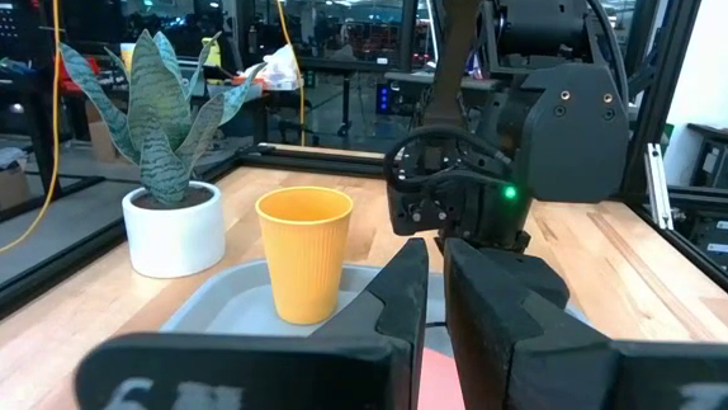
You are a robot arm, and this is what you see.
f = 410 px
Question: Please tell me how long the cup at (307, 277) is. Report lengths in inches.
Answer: Somewhere around 4.8 in.

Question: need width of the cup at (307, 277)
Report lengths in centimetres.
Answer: It's about 6.3 cm across.

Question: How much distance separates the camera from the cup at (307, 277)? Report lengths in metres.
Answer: Estimated at 0.345 m.

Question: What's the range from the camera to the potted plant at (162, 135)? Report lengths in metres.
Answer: 0.391 m or so.

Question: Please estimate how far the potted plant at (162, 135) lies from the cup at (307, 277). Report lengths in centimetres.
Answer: Looks like 20.0 cm.

